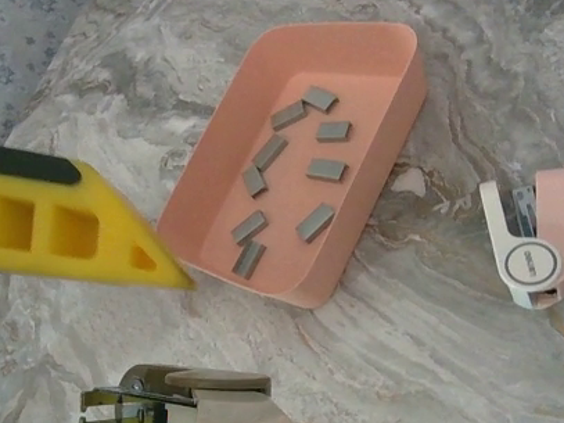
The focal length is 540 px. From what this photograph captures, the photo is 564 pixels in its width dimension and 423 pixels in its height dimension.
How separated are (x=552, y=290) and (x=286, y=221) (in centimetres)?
16.5

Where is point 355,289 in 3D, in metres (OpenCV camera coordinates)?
(0.042, 0.046, 0.319)

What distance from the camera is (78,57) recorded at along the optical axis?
0.640m

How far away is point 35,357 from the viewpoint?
43.7cm

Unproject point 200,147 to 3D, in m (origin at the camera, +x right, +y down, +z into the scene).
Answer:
(-0.058, -0.044, 0.382)

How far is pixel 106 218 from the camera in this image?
0.118m

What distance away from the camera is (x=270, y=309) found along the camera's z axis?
0.341m

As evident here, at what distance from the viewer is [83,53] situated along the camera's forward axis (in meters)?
0.637

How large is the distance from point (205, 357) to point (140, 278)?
24.7cm

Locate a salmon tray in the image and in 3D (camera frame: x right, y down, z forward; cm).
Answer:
(379, 185), at (5.7, -1.5, 33.2)

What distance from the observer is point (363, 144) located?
36.2 centimetres

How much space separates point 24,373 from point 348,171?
1.045 feet

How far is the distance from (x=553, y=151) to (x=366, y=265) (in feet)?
0.376

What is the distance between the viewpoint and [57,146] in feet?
1.880

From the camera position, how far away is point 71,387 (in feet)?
1.311

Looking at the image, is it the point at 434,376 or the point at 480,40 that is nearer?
the point at 434,376

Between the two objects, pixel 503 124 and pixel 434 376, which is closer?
pixel 434 376

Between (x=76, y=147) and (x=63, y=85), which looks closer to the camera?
(x=76, y=147)
